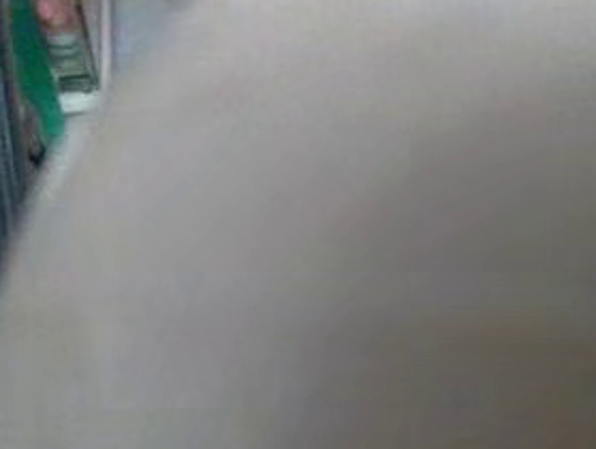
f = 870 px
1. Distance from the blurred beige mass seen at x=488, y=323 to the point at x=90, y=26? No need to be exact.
115 cm
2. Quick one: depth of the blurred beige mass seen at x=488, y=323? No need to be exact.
14 cm
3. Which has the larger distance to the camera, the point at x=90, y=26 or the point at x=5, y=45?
the point at x=90, y=26
